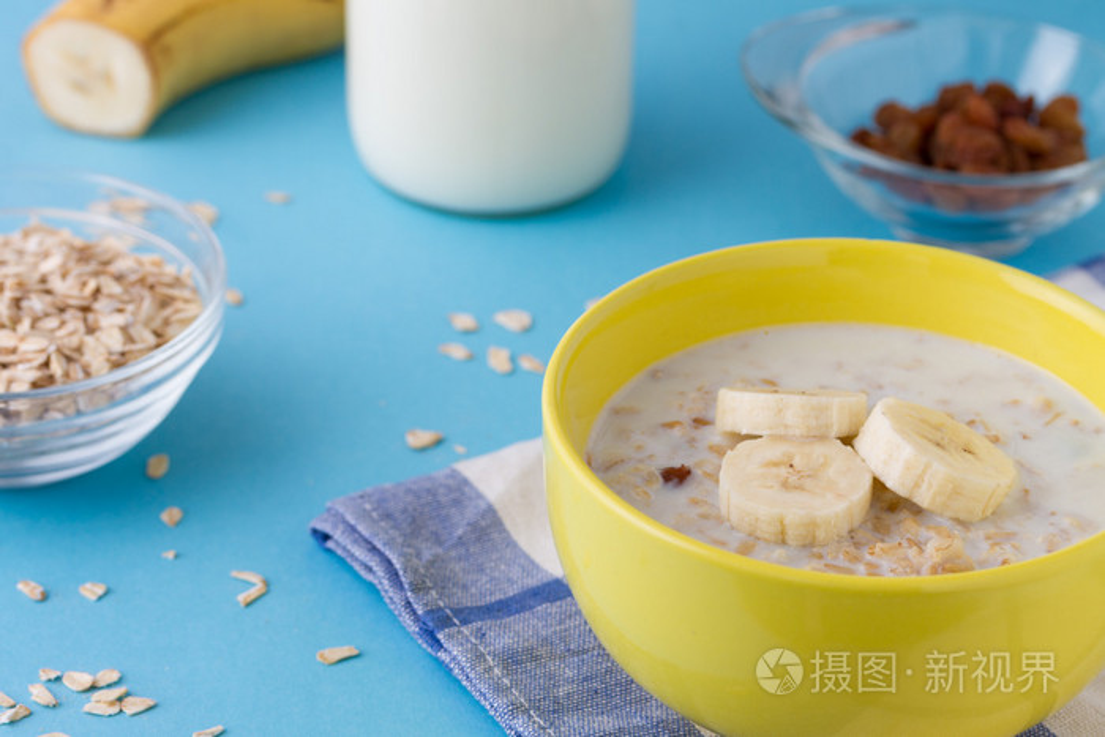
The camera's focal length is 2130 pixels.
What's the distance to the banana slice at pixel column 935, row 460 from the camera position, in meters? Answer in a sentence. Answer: The distance between the lens and the banana slice at pixel column 935, row 460 is 0.412 metres.
